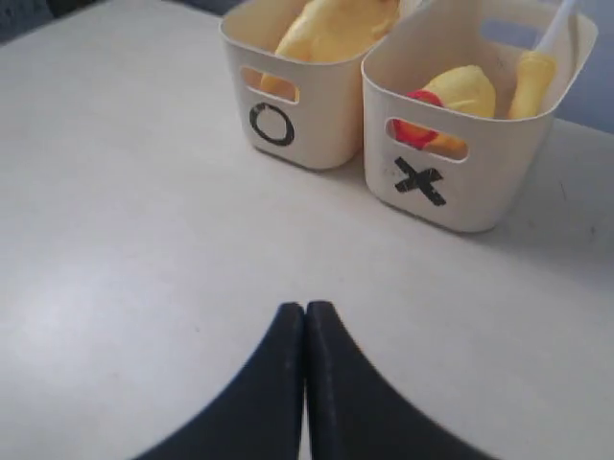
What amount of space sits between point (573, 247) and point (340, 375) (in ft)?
1.516

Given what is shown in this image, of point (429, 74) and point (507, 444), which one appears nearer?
point (507, 444)

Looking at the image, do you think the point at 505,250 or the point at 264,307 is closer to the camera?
the point at 264,307

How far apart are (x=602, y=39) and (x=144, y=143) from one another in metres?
0.636

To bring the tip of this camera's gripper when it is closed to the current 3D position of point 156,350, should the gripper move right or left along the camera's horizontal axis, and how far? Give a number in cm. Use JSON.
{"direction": "left", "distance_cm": 12.9}

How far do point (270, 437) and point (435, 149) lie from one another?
397mm

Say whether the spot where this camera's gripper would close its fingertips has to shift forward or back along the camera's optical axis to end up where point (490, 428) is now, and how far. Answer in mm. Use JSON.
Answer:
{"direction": "forward", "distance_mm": 229}

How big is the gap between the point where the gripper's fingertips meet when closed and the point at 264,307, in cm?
32.5

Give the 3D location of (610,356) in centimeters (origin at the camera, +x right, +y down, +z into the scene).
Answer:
(24.6, 11.8, 38.4)

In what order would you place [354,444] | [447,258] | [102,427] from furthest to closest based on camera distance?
[447,258]
[102,427]
[354,444]

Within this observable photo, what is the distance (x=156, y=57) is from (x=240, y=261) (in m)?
0.490

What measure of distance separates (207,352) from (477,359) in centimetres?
22.5

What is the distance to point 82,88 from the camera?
74.5cm

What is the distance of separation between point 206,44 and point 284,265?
1.713ft

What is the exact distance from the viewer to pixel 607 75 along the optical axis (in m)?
0.672

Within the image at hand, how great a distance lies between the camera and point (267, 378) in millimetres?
81

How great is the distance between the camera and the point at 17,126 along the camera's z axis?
2.227ft

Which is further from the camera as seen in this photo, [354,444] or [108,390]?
[108,390]

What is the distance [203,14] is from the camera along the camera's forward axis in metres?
0.925

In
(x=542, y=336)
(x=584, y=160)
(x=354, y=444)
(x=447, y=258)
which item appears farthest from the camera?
(x=584, y=160)

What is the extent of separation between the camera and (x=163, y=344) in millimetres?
416

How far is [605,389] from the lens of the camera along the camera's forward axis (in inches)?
14.35

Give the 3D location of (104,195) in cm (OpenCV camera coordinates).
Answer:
(-23.8, -1.7, 56.2)

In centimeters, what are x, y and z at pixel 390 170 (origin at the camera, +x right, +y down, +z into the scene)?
(8.6, -4.0, 47.6)

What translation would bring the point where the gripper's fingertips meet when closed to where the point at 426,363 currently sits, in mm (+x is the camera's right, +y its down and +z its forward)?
(99, 94, 268)

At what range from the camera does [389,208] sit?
519 millimetres

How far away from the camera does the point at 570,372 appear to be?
37.6 centimetres
